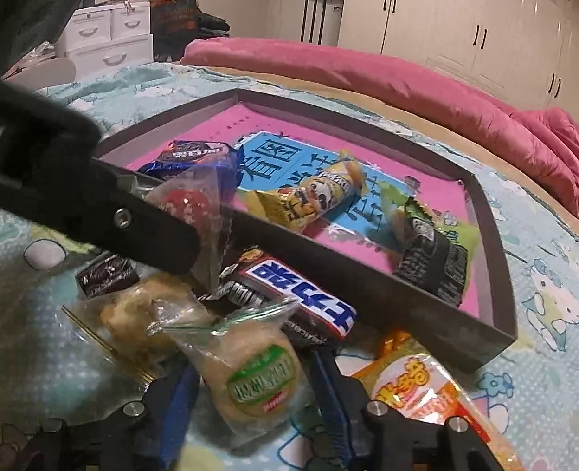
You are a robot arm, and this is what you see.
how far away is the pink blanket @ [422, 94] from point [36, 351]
71.9 centimetres
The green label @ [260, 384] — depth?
8.5 centimetres
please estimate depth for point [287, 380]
9.0 centimetres
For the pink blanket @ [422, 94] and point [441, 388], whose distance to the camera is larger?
the pink blanket @ [422, 94]
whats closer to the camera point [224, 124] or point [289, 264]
point [289, 264]
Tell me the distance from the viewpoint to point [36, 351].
9.1 centimetres
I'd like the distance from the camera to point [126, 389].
9.2 centimetres
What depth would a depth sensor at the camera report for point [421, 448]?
5.6 centimetres
